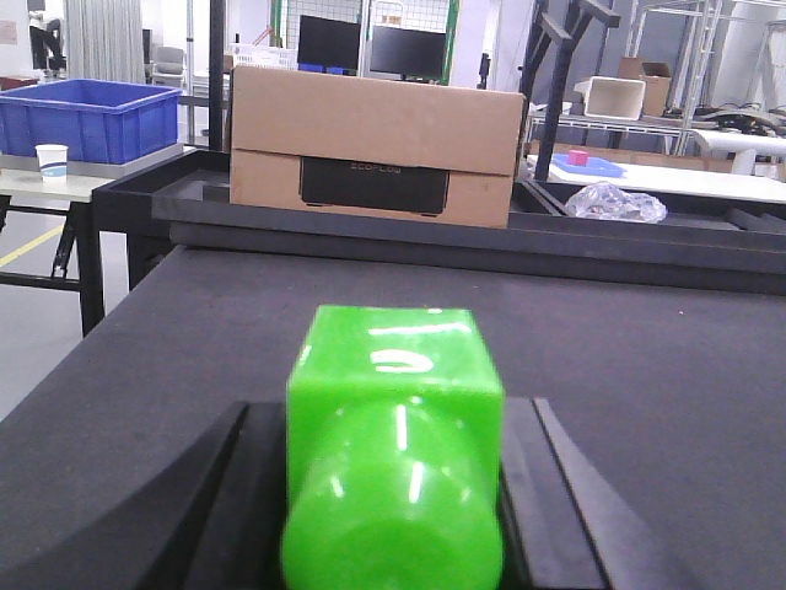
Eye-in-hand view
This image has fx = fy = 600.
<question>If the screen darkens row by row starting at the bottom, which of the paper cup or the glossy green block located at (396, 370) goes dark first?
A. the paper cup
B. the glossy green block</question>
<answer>B</answer>
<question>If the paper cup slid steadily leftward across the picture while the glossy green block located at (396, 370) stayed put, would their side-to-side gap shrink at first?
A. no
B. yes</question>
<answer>A</answer>
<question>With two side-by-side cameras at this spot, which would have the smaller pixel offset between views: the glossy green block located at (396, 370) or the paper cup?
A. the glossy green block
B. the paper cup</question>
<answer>B</answer>
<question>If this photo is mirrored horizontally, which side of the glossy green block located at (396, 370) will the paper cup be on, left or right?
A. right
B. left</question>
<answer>A</answer>
